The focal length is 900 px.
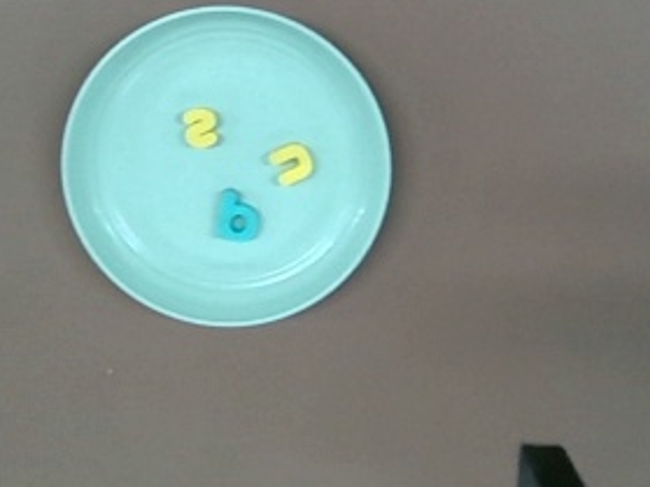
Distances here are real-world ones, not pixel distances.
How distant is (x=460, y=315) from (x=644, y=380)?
0.131m

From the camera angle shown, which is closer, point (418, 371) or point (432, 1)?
point (432, 1)

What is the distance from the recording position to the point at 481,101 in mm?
555

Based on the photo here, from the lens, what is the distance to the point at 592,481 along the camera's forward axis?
63.1cm

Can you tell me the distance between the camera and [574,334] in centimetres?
60.0

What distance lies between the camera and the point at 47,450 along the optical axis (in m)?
0.628

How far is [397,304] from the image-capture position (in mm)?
594

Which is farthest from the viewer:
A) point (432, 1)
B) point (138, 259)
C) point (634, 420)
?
point (634, 420)

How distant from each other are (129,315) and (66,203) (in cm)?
9.3

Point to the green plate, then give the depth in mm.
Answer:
(140, 252), 573 mm

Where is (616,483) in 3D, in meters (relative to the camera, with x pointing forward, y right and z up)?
(0.631, 0.197, -0.160)

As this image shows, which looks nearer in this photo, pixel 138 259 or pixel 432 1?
pixel 432 1

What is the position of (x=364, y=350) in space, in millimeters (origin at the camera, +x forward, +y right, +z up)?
(604, 26, -69)

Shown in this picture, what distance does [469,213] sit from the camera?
576 mm

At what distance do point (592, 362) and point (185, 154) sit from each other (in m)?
0.298

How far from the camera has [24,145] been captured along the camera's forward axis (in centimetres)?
56.5

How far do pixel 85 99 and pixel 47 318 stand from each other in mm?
156

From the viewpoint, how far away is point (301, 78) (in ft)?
1.773
